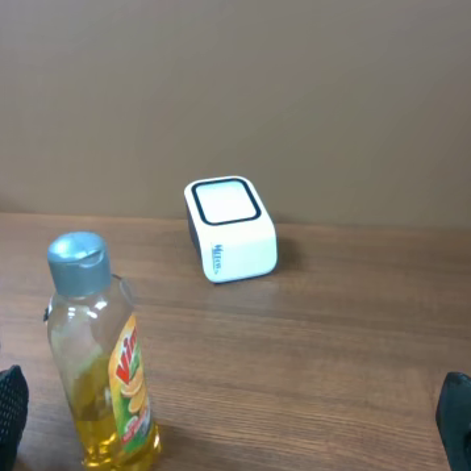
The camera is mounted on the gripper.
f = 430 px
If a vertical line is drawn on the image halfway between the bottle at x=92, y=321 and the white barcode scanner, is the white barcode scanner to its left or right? right
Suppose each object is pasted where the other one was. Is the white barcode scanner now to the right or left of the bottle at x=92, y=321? left
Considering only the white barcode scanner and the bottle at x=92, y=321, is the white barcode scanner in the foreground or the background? the background
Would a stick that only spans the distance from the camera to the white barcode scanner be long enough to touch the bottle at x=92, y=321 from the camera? yes
